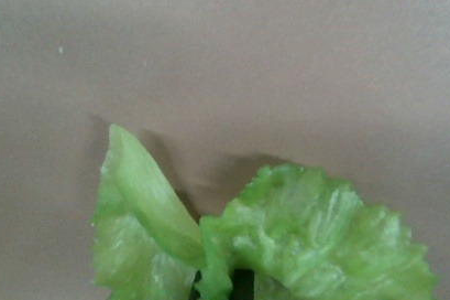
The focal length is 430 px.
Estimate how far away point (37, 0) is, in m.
0.145
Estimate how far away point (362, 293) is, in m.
0.156
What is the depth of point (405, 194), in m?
0.159
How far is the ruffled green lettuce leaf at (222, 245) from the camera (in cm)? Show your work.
Physical span ~ 13.0 cm
Edge pixels: (92, 218), (432, 291)
Span in the image = sqrt((432 - 92)**2 + (291 - 218)**2) = 348 px
Depth = focal length * physical span / span in the image = 430 * 13.0 / 348 = 16.1 cm
